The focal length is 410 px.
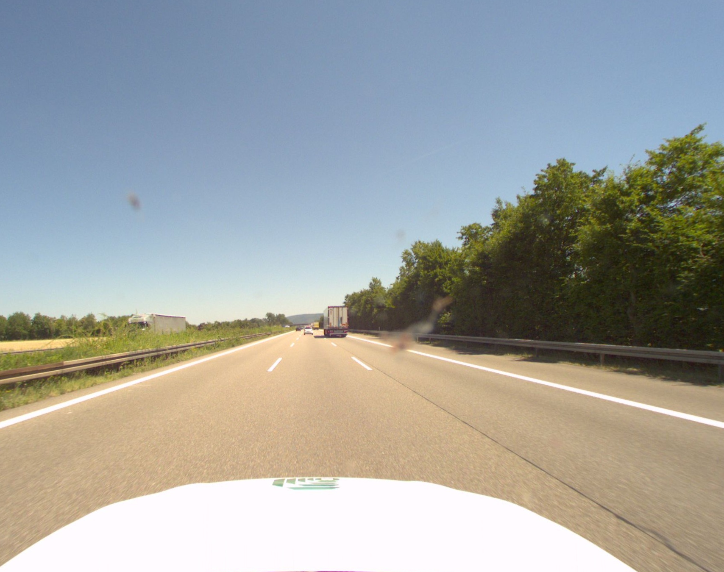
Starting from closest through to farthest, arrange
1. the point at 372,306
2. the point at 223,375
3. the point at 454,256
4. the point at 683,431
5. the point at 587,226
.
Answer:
the point at 683,431 → the point at 223,375 → the point at 587,226 → the point at 454,256 → the point at 372,306

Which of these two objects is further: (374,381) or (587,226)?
(587,226)

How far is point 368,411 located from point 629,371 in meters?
9.94

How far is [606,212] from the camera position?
18.0m

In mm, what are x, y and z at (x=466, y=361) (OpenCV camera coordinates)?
(4039, 3046, 17083)

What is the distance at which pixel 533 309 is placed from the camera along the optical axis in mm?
23348

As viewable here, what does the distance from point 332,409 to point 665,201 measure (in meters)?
15.5

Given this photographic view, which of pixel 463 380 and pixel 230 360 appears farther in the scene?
pixel 230 360

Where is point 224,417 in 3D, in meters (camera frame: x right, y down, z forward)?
(-2.35, 2.19, 6.52)

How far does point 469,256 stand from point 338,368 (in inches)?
889

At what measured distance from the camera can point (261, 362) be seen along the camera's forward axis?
16.7 metres

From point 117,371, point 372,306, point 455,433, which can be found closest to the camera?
point 455,433

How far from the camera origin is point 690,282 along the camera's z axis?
1451cm

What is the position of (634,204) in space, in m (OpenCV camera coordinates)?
(9.66, -2.81, 16.99)

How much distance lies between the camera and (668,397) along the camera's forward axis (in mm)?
8856

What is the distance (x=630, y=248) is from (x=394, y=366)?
9792 millimetres

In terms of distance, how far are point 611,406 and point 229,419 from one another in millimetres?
6740

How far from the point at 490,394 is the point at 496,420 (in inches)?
102

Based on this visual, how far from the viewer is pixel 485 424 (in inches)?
247

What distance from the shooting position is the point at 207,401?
7.90 metres

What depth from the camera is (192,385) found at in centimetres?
1008

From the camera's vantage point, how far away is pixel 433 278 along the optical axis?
39.8 meters

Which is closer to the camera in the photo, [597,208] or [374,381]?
[374,381]
